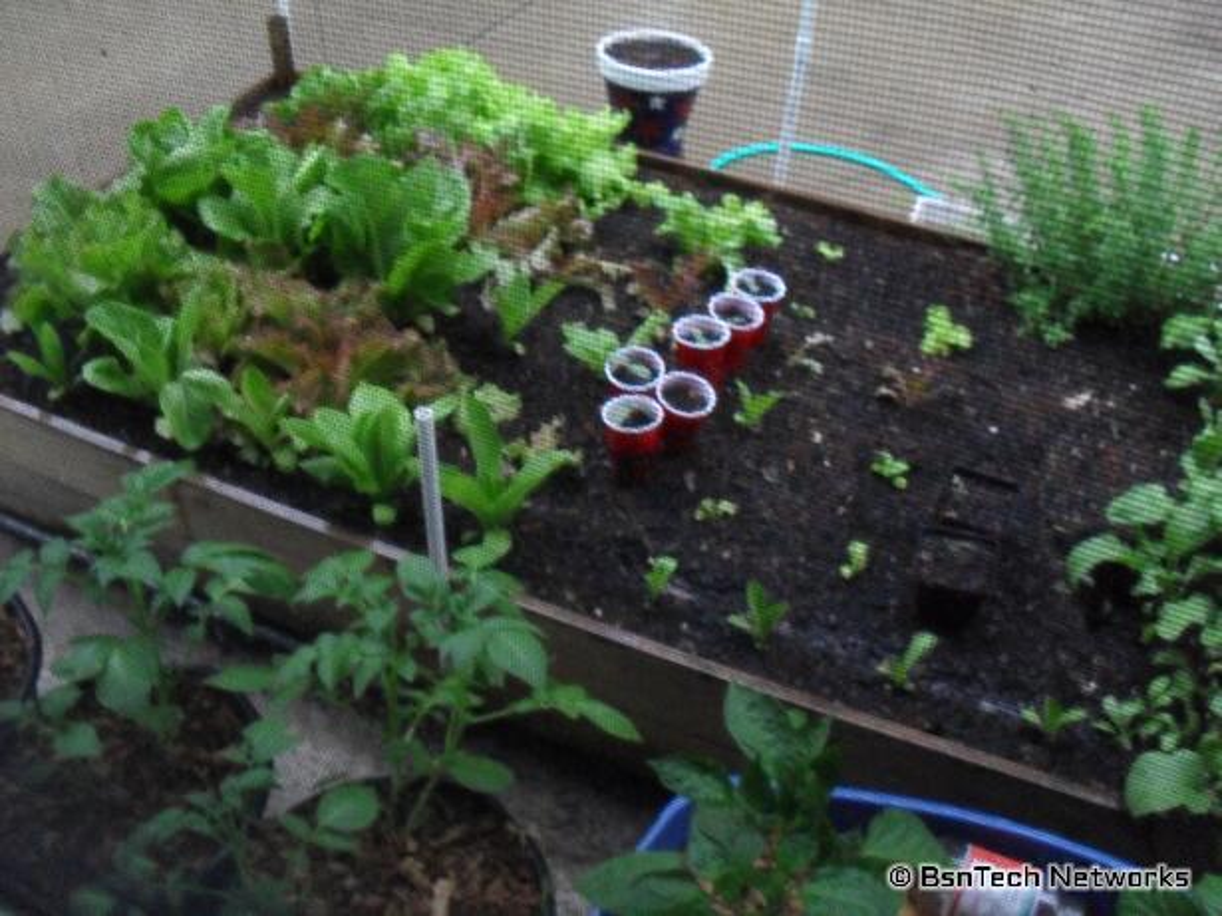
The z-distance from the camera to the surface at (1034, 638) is 2.60 metres.
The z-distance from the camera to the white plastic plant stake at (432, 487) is 2.32 metres.
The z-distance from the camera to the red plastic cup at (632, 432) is 2.72 metres.
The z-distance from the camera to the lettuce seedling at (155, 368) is 2.76 metres.
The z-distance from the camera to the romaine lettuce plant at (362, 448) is 2.66 metres.
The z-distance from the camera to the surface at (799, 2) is 2.39 metres.
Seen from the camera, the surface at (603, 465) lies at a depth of 2.83 metres.
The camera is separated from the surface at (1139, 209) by 2.63 metres.
